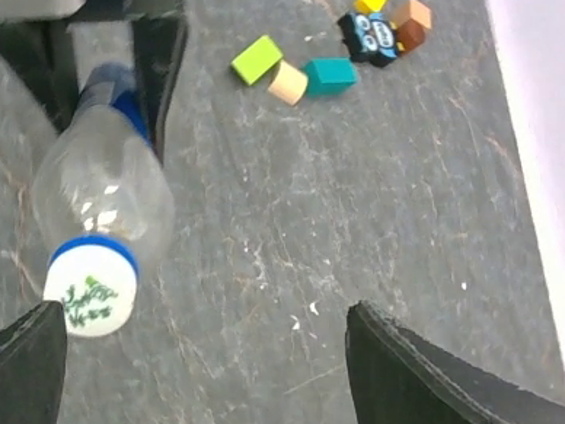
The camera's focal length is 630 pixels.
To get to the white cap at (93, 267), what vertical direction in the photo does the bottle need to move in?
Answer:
down
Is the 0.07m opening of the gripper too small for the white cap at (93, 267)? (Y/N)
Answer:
N
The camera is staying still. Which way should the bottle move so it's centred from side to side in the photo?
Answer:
right
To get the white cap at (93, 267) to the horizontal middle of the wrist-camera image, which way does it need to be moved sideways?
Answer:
right
